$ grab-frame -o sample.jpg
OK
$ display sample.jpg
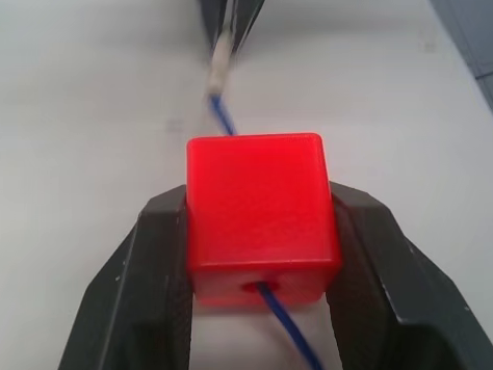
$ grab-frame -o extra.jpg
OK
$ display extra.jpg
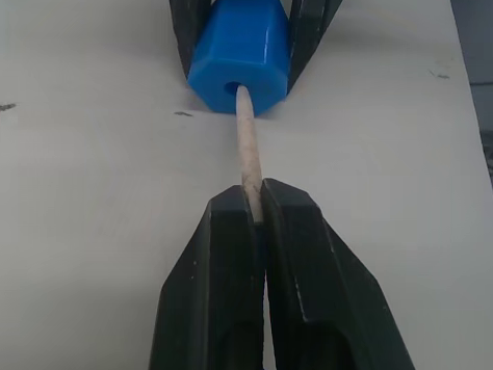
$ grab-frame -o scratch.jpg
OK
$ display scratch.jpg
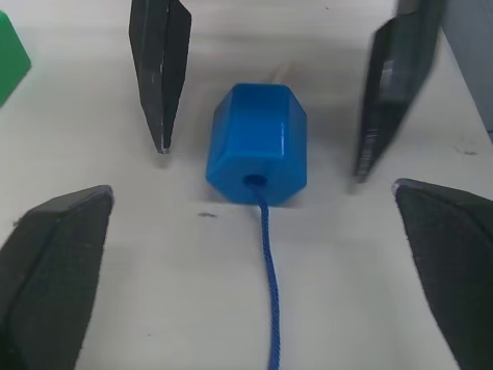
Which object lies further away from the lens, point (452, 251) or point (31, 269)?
Point (452, 251).
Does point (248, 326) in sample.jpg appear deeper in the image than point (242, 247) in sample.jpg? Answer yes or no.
Yes.
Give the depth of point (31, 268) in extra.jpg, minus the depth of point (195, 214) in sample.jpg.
33 mm.
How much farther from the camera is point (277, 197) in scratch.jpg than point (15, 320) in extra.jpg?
26 mm.
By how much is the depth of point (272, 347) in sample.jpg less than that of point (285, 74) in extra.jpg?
29 mm.
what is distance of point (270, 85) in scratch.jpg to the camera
132 mm.
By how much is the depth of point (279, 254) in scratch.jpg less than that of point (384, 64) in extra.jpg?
29 mm.
